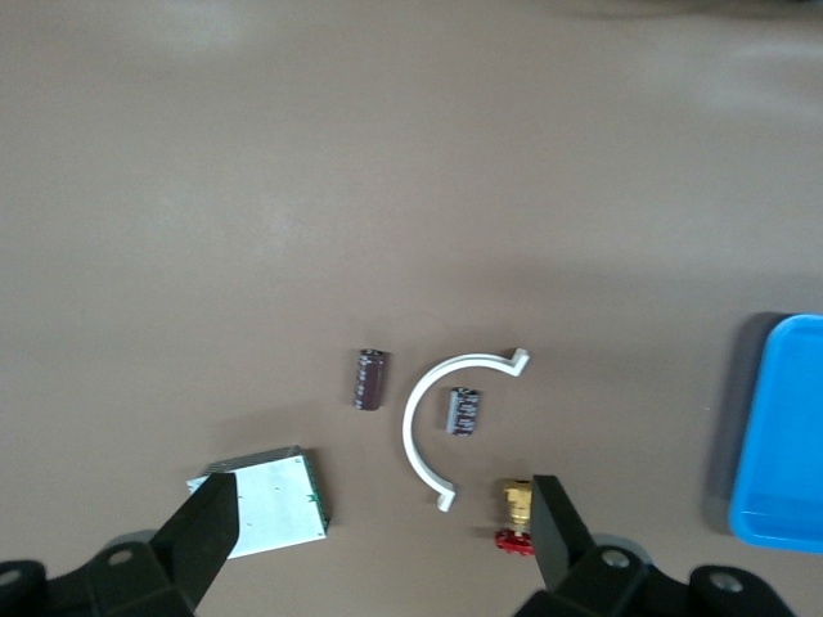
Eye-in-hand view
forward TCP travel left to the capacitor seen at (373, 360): 365 mm
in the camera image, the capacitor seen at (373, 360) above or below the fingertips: Above
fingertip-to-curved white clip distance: 385 mm
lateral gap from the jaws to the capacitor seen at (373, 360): Left 35 mm
